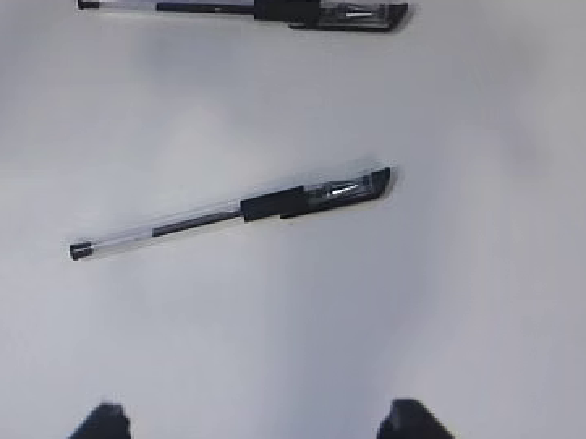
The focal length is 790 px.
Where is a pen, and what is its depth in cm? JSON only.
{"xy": [303, 200], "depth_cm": 35.4}
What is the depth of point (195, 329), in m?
0.367
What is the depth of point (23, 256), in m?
0.380
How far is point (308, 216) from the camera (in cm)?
36.0
